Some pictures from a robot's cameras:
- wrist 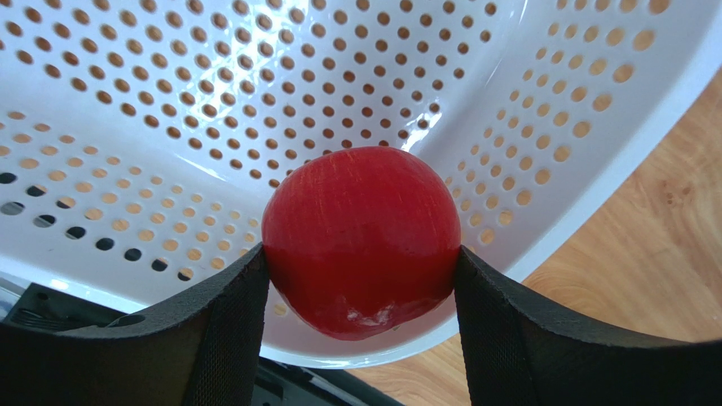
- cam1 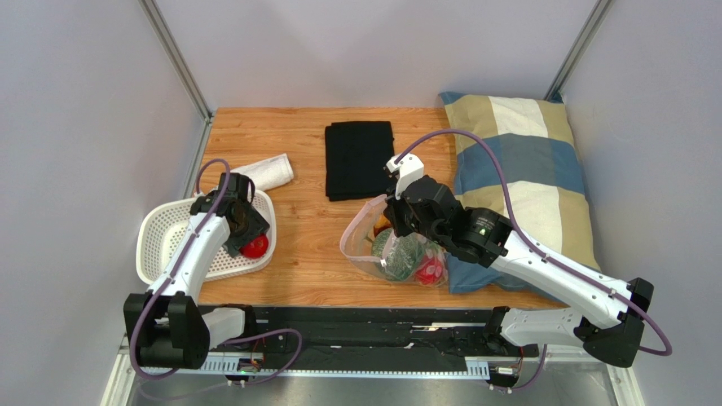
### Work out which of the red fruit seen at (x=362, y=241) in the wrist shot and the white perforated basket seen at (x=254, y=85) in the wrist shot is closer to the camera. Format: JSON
{"answer": "red fruit"}

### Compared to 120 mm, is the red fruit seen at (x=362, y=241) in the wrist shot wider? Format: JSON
{"answer": false}

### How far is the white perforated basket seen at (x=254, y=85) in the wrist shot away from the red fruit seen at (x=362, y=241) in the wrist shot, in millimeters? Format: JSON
{"answer_mm": 117}

